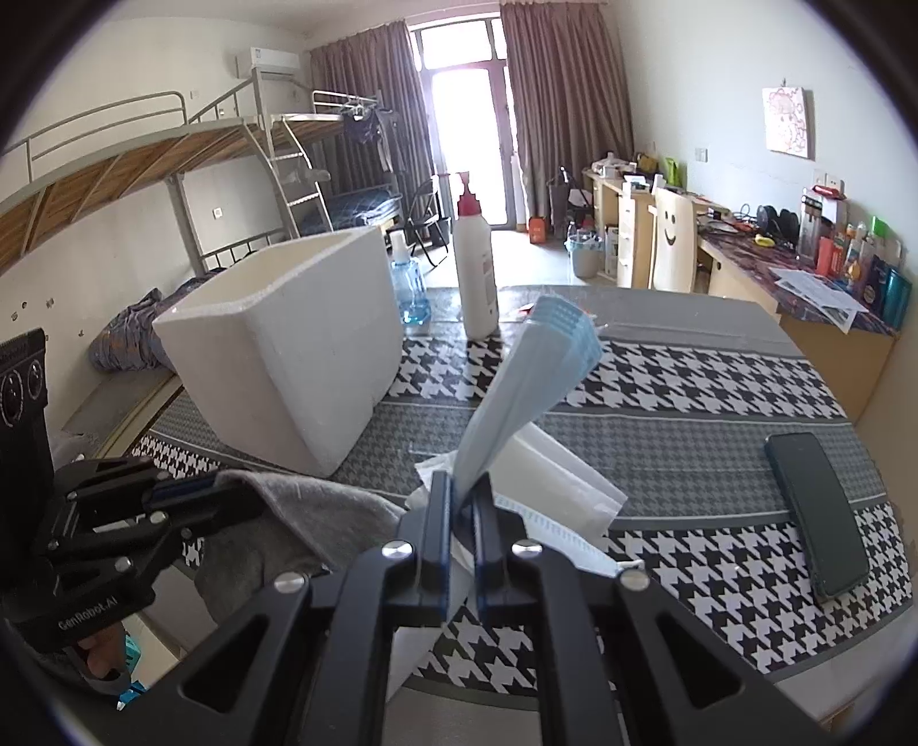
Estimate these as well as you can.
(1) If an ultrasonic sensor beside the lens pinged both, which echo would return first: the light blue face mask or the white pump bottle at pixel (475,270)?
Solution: The light blue face mask
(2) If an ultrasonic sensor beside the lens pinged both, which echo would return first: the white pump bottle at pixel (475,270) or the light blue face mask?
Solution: The light blue face mask
